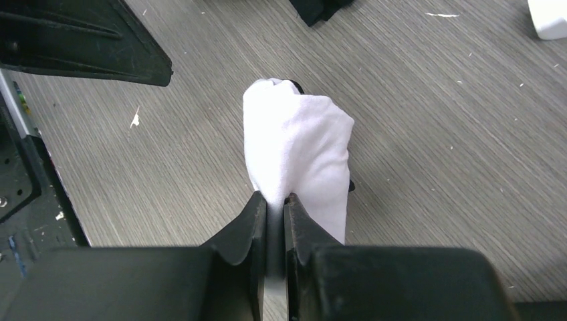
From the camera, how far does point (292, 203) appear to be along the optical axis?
0.12 meters

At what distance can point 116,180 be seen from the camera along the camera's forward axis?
0.28 meters

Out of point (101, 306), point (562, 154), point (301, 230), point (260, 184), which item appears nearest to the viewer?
point (101, 306)

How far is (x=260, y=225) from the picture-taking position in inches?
4.22

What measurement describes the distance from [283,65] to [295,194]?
0.16 meters

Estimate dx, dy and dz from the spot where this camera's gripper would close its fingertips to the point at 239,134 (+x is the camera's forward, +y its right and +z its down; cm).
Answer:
(10.9, -3.4, -4.4)

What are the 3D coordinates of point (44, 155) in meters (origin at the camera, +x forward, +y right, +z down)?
(0.305, -0.251, -0.009)

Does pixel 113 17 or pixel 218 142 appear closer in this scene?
pixel 113 17

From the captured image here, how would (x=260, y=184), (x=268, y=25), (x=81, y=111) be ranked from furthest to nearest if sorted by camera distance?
(x=81, y=111) → (x=268, y=25) → (x=260, y=184)

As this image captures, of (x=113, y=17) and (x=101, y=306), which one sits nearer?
(x=101, y=306)

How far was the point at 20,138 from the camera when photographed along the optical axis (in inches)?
12.17

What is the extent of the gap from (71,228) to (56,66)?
19.8cm

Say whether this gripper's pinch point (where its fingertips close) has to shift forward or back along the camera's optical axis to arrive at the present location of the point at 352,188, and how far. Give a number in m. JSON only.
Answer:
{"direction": "forward", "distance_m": 0.078}

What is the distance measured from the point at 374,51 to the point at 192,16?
7.27 inches

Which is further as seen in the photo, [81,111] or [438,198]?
[81,111]

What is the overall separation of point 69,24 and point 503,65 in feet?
0.94

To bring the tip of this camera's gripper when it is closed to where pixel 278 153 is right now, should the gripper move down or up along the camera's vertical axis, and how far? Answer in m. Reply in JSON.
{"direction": "up", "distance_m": 0.023}

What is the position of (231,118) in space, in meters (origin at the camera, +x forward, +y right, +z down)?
(0.263, -0.044, -0.041)

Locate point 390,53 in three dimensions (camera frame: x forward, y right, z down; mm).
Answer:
(243, 93, -94)

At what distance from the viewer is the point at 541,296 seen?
0.19 metres

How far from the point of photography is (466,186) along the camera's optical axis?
8.37 inches

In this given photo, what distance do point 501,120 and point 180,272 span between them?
0.848 feet

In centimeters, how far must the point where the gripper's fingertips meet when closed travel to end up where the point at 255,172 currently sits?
2.3

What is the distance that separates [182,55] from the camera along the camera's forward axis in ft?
0.94

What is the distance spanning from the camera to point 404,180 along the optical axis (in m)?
0.22

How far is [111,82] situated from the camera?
0.30 m

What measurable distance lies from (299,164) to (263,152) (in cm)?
1.8
